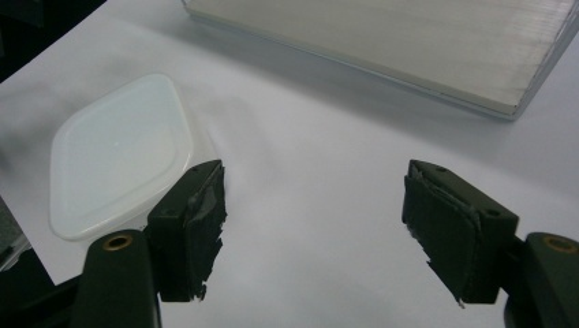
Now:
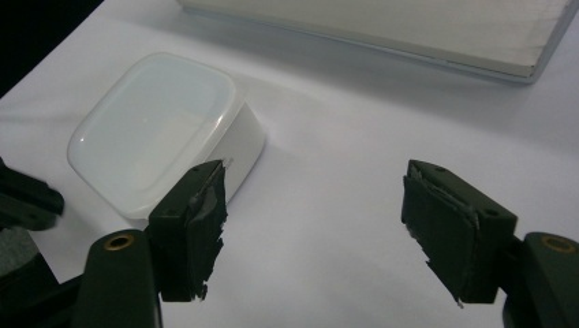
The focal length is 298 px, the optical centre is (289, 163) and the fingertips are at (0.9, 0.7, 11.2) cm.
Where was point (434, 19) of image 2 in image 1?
[431, 54]
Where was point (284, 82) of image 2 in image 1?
[288, 99]
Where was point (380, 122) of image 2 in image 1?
[376, 144]
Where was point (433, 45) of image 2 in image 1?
[429, 78]
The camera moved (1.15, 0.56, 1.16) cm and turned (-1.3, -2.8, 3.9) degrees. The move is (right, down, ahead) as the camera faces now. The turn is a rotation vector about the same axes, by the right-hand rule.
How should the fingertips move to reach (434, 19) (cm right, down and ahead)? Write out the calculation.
In image 1: (431, 54)
Lens distortion: small
Without the rotation = (431, 54) rotated by (1.3, 2.8, -3.9) degrees = (442, 33)
Disparity in y = 33 - 19 = 14 px
Pixels from centre = 33 - 163 = -130 px
Depth = (focal length * move down - pixels from centre * move ahead) / disparity = (298 * 0.56 - (-130) * 1.16) / 14 = (166.88 - (-150.8)) / 14 = 317.68 / 14 = 22.7 cm
Right of the camera: about 11.2 cm
Down from the camera: about -11.1 cm
Offset = (right, down, depth) - fingertips = (11.2, -11.1, 22.7) - (0.9, 0.7, 11.2) = (10.3, -11.8, 11.5) cm
Would the fingertips close on that exact spot? no
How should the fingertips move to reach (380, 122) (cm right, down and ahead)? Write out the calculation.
In image 1: (376, 144)
Lens distortion: small
Without the rotation = (376, 144) rotated by (1.3, 2.8, -3.9) degrees = (390, 130)
Disparity in x = 390 - 380 = 10 px
Pixels from centre = 390 - 289 = 101 px
Depth = (focal length * move right - pixels from centre * move ahead) / disparity = (298 * 1.15 - 101 * 1.16) / 10 = (342.7 - 117.16) / 10 = 225.54 / 10 = 22.6 cm
Right of the camera = (x - centre x) * depth / focal length = (380 - 289) * 22.6 / 298 = 6.9 cm
Down from the camera = (y - centre y) * depth / focal length = (122 - 163) * 22.6 / 298 = -3.1 cm
Offset = (right, down, depth) - fingertips = (6.9, -3.1, 22.6) - (0.9, 0.7, 11.2) = (6.0, -3.8, 11.4) cm
Would the fingertips close on that exact spot? no
